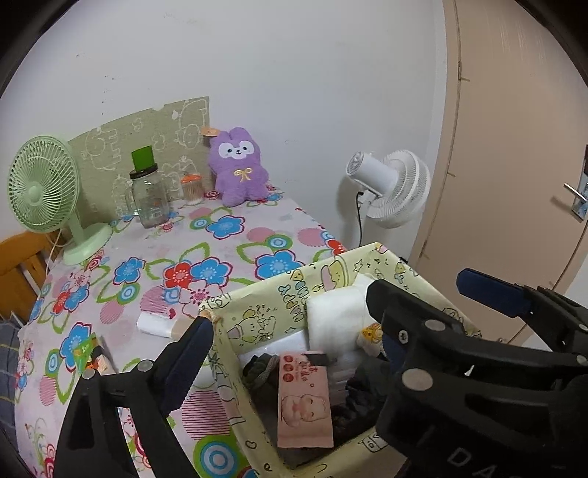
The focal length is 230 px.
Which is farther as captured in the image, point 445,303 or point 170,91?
point 170,91

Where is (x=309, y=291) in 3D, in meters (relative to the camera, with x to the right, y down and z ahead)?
(0.013, 0.034, 0.220)

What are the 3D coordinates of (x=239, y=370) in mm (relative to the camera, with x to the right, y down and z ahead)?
(-52, 105, 186)

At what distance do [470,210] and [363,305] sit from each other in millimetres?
1037

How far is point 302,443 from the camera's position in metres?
0.12

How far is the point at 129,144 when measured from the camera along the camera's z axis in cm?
43.2

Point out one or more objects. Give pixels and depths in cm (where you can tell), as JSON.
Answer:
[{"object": "glass jar", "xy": [149, 195]}, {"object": "flowered tablecloth", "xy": [221, 228], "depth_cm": 45.2}, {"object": "white folded cloth", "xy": [338, 313], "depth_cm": 20.7}, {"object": "green desk fan", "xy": [44, 188]}, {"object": "yellow cartoon-print box", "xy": [279, 294], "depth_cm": 20.1}, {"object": "purple plush toy", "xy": [239, 166], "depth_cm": 51.0}]

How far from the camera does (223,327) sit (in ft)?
0.62

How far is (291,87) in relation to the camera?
1.779 ft

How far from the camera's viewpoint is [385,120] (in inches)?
29.12

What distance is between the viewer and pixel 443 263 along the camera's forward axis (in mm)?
1093

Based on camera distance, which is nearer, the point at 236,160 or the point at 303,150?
the point at 236,160

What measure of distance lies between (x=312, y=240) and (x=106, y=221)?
619 mm

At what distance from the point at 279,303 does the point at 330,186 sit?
0.71 meters

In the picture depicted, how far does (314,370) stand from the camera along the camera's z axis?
175 millimetres

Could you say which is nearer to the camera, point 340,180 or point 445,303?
point 445,303

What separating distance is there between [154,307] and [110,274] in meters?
0.17

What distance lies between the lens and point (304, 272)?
0.678ft
